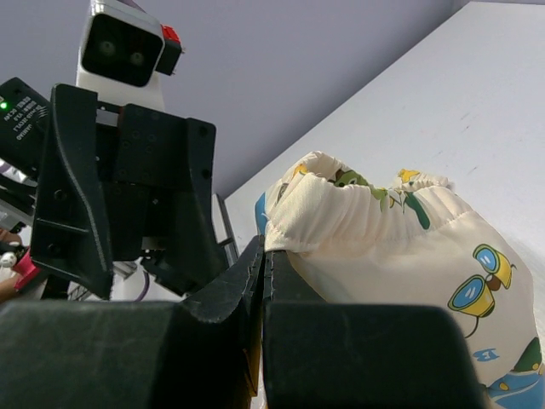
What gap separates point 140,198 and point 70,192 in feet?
0.148

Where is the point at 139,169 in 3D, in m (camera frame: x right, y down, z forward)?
(-0.090, -0.022, 0.213)

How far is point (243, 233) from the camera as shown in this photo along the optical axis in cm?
67.9

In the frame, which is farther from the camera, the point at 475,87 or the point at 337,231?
the point at 475,87

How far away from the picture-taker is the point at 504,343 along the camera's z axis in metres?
0.163

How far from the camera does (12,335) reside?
0.101ft

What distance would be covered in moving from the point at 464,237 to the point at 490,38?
60.1cm

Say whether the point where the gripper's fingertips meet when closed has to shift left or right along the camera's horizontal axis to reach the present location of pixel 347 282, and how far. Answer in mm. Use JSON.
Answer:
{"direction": "right", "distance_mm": 35}

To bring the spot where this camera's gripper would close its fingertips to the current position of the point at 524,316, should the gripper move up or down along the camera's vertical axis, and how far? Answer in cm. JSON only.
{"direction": "down", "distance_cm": 3.7}

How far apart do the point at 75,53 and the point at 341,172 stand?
632 mm

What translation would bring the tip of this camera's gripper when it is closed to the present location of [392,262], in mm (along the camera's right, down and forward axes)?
(57, 9, 2)

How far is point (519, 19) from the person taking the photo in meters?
0.575

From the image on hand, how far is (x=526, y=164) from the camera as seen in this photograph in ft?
1.348

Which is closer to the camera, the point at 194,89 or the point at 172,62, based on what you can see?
the point at 172,62

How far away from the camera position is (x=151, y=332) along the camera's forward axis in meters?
0.031

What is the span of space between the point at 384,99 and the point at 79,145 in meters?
0.614

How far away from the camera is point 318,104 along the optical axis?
780 mm

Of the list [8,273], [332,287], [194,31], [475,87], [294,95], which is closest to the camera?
[332,287]

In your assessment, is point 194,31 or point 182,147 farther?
point 194,31

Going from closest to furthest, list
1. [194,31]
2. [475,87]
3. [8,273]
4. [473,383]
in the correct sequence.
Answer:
1. [473,383]
2. [475,87]
3. [194,31]
4. [8,273]

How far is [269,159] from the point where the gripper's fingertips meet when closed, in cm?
68.5

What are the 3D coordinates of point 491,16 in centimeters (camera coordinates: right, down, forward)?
(40.4, -35.4, 62.6)

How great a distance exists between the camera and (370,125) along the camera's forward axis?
0.644 meters

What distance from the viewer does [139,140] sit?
8.37 inches

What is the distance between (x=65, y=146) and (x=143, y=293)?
25.37 inches

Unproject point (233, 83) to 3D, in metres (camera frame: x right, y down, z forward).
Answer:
(-0.096, -0.253, 0.703)

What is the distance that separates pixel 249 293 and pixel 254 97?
697 mm
